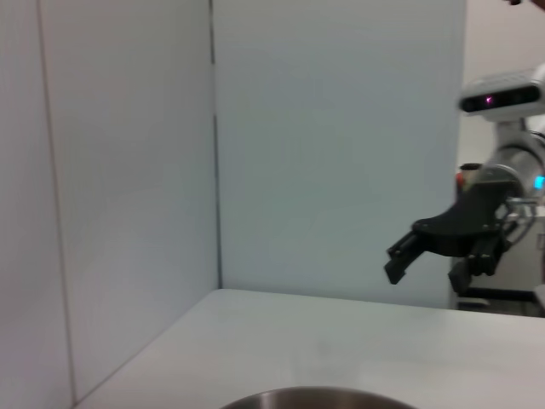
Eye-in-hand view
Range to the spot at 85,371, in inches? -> 23.6 in.
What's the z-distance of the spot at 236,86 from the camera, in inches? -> About 34.5 in.
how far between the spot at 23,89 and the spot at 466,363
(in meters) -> It comes to 0.589 m.
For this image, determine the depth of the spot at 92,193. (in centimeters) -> It's about 59.3 cm away.
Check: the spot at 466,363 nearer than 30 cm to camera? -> Nope.
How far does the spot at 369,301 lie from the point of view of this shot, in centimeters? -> Roughly 87.6 cm from the viewpoint.
